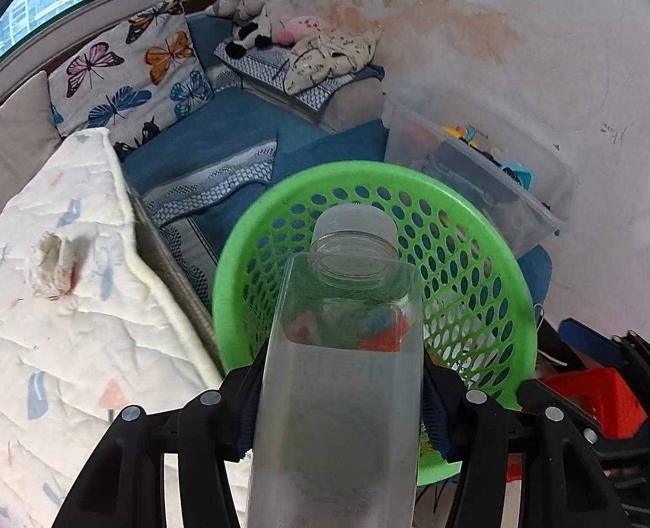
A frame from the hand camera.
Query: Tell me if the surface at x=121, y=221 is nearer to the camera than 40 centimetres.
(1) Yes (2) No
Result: 1
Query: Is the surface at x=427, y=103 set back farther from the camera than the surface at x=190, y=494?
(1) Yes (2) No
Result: 1
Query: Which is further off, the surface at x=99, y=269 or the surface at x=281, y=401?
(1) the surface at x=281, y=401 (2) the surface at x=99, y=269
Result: 2
